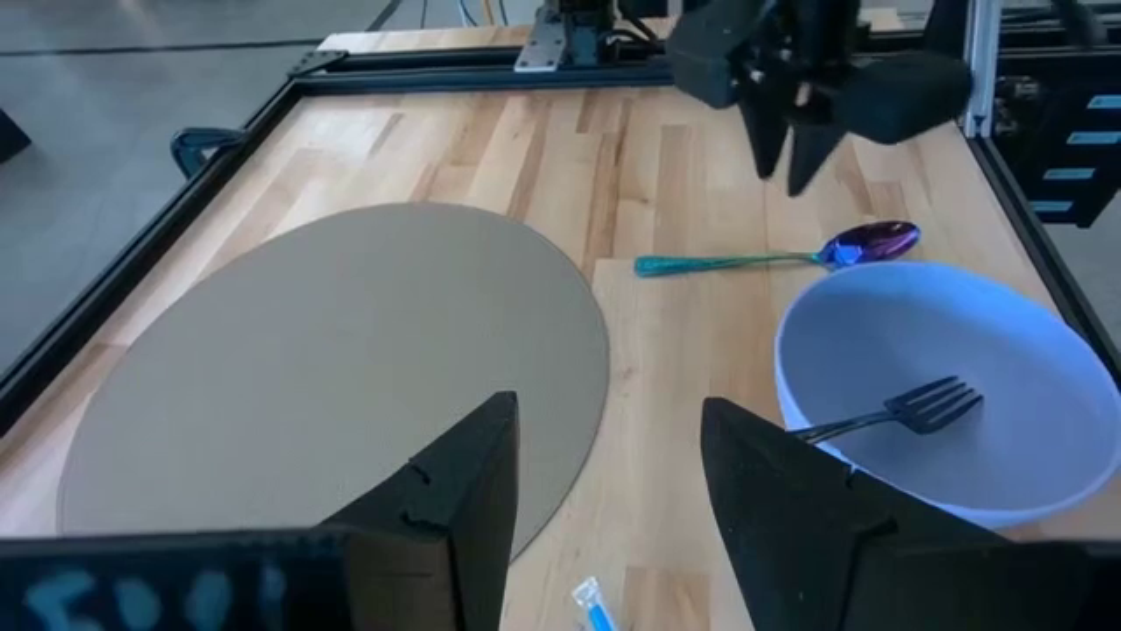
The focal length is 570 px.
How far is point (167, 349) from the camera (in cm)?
44.0
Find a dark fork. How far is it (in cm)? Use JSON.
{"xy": [936, 404], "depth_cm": 31.8}
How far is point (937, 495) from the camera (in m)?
0.29
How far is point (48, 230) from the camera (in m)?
2.04
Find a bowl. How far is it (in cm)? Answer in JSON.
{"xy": [897, 325], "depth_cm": 33.7}
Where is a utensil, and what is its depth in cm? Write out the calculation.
Pixel: (873, 242)
Edges: (639, 276), (918, 236)
Apparent span = sqrt((918 - 639)^2 + (276 - 236)^2) = 282 px
Physical span: about 19.9 cm
Depth = focal length * physical span / apparent span = 570 * 19.9 / 282 = 40.2 cm
